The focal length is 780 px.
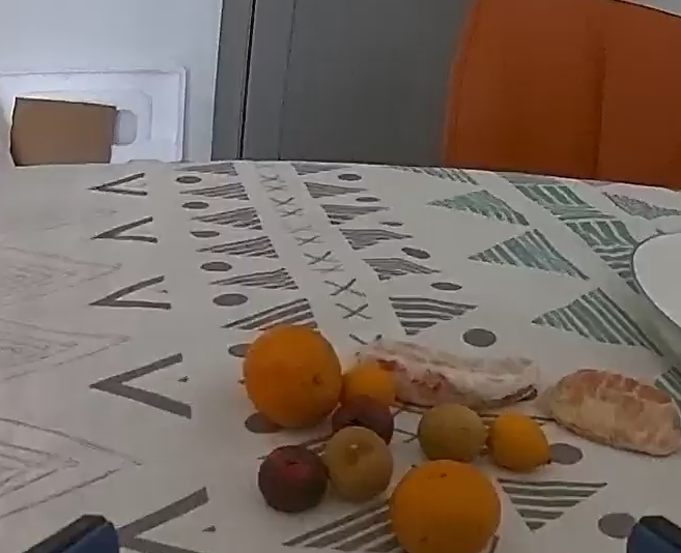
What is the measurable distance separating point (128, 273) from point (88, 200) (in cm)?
12.0

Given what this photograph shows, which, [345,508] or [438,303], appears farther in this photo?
[438,303]

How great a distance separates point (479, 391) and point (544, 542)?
8.3cm

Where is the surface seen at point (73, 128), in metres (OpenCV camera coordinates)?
(-0.606, -0.341, 1.661)

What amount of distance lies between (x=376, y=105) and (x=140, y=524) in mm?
1665

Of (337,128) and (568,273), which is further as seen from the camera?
(337,128)

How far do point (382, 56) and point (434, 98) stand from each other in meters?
0.172

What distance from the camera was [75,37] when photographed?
5.324 ft

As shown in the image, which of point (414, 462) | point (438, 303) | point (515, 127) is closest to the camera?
point (414, 462)

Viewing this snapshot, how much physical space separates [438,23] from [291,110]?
411 mm

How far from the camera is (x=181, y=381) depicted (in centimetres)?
33.8

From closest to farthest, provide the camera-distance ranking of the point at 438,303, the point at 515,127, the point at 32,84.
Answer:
the point at 438,303
the point at 515,127
the point at 32,84

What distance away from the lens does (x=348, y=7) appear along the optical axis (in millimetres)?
1723

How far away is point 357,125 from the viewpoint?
185.1cm

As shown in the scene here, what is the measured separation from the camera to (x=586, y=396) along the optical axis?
347mm

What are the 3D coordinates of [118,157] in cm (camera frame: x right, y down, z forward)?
(-51.7, -28.1, 174.1)

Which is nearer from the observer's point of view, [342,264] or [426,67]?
[342,264]

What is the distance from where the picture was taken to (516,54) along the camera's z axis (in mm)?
860

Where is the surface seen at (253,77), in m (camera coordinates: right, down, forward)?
(-0.204, -0.465, 1.752)

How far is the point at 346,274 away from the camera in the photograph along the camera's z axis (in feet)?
1.447

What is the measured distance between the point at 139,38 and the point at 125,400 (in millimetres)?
1508

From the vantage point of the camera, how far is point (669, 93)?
93.5 cm

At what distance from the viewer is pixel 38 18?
1.584m
